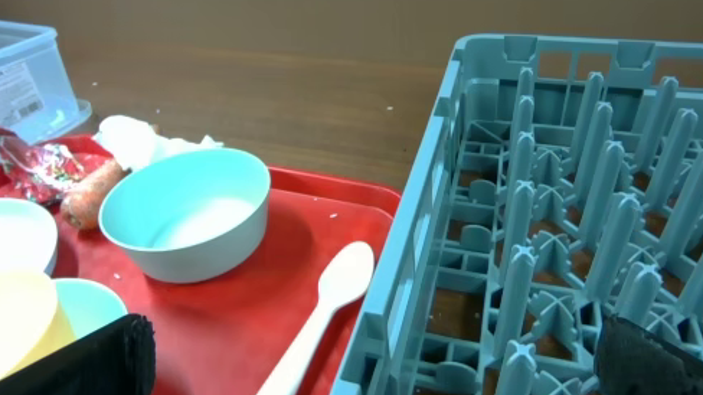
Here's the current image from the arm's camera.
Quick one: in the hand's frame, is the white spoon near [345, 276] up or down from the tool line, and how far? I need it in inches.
down 4.8
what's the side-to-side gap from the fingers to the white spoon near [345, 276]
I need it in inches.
left 0.8
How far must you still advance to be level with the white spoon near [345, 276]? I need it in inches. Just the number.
7.1
